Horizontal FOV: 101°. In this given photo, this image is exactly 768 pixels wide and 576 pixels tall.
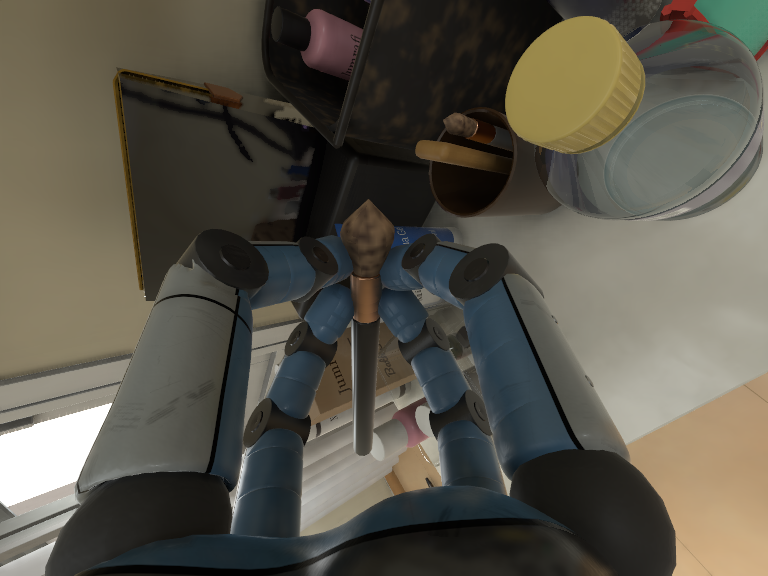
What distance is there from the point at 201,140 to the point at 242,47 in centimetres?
13.1

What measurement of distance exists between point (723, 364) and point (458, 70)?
0.312 metres

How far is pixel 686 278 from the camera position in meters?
0.251

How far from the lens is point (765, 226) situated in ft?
0.712

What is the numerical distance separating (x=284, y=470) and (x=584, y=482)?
0.288 ft

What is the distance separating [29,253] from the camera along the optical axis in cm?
35.7

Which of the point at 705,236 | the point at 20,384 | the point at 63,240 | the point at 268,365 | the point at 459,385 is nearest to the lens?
the point at 459,385

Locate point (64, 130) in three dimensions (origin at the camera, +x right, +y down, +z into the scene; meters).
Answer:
(-0.307, -0.151, 0.303)

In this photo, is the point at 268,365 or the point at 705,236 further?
the point at 268,365

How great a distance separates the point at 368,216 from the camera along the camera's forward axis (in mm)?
111

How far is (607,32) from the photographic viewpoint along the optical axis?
0.089 m

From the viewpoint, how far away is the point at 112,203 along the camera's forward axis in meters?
0.367

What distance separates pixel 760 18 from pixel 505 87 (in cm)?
16.4

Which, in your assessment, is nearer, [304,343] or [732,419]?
[304,343]

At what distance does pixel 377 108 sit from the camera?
0.818ft

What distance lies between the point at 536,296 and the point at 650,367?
0.972ft

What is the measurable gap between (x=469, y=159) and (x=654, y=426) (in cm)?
28.4

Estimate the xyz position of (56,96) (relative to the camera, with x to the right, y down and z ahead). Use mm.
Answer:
(-296, -173, 285)

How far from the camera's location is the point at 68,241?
0.369 metres

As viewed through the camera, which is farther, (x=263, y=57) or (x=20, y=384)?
(x=20, y=384)

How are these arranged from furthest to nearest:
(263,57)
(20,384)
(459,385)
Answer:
(20,384), (263,57), (459,385)

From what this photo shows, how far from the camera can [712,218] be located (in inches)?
9.28

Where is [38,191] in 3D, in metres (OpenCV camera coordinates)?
(-0.354, -0.099, 0.324)
